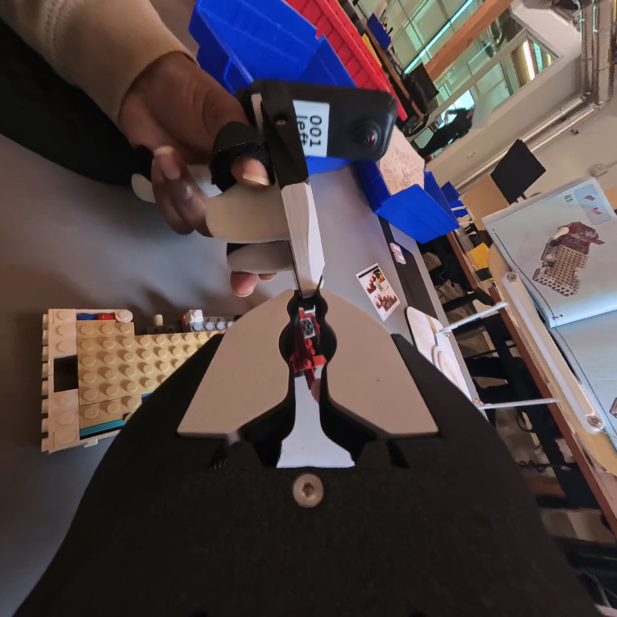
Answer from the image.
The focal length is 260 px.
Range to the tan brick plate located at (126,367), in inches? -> 5.3 in.
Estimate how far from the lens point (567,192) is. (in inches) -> 14.0 in.
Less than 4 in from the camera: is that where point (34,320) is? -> no
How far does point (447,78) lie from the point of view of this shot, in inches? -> It's roughly 190.2 in from the lens.
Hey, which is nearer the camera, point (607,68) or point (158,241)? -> Point (158,241) sits closer.
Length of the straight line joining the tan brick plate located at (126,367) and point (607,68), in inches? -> Around 216.5 in, point to point.
